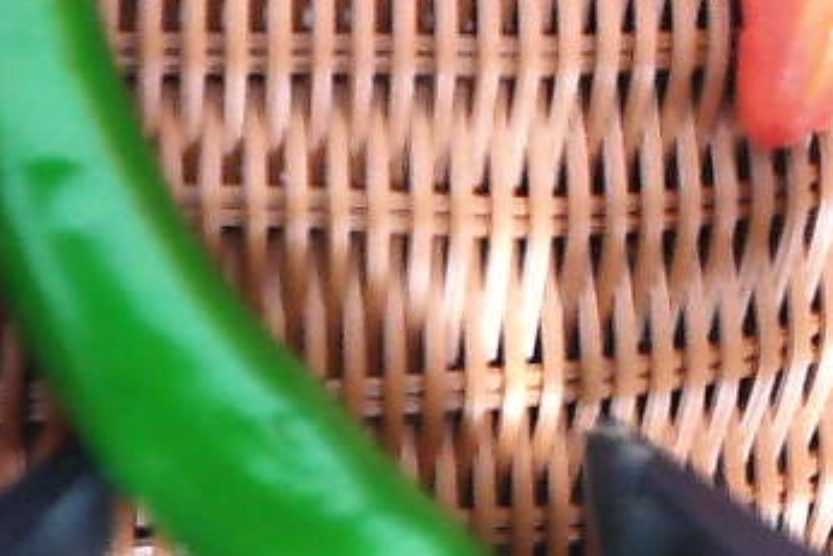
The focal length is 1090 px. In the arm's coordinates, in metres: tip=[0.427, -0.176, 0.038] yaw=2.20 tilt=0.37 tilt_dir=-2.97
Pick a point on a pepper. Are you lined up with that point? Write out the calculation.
Pepper: pixel (143, 355)
Going straight down, the gripper lands at: (354, 456)
Gap right in the picture ≈ -0.025 m
Gap up in the picture ≈ 0.015 m
Picture right, in the arm's axes = (cos(yaw), sin(yaw)) = (cos(2.20), sin(2.20)) = (-0.589, 0.808)
Picture up, in the arm's axes = (-sin(yaw), cos(yaw)) = (-0.808, -0.589)
Move = gap right × picture right + gap up × picture up = -0.025 × (-0.589, 0.808) + 0.015 × (-0.808, -0.589) = (0.003, -0.029) m
Goal = tip + move = (0.427, -0.176) + (0.003, -0.029) = (0.430, -0.205) m
Length of the move = √(0.003² + (-0.029)²) = 0.029 m
Lined up (within 0.02 m)? 0.029 ≥ 0.02, so no
